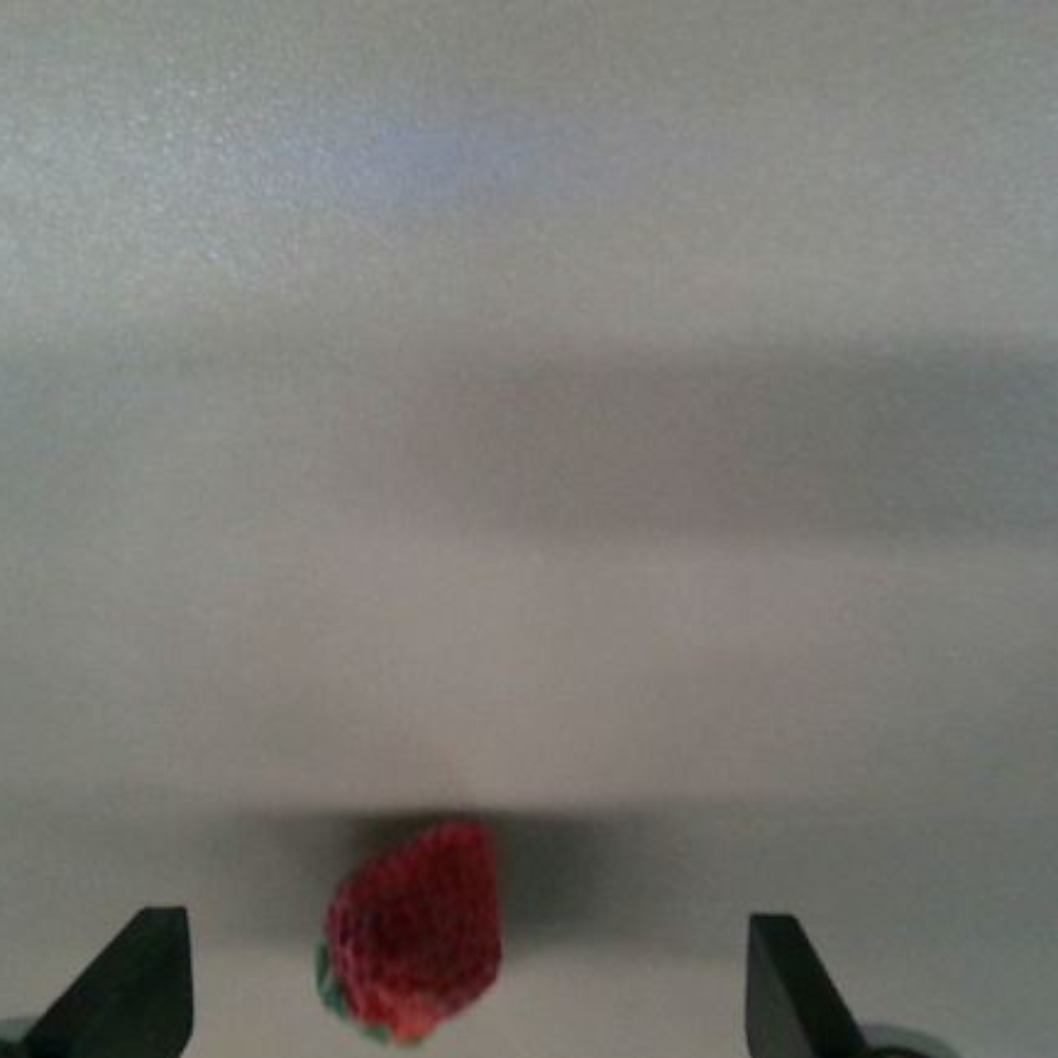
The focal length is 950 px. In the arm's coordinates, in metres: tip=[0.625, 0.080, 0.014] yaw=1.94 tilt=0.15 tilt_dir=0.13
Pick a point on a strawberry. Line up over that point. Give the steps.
Strawberry: pixel (414, 934)
Where the gripper would land: (479, 934)
Offset right in the image ≈ -0.010 m
Offset up in the image ≈ 0.004 m
Image right, in the arm's axes = (cos(yaw), sin(yaw)) = (cos(1.94), sin(1.94)) = (-0.361, 0.933)
Image up, in the arm's axes = (-sin(yaw), cos(yaw)) = (-0.933, -0.361)
Move = offset right × image right + offset up × image up = -0.010 × (-0.361, 0.933) + 0.004 × (-0.933, -0.361) = (0.000, -0.011) m
Goal = tip + move = (0.625, 0.080) + (0.000, -0.011) = (0.625, 0.069) m
Distance to move = √(0.000² + (-0.011)²) = 0.011 m
Lined up already (within 0.02 m)? 0.011 < 0.02, so yes
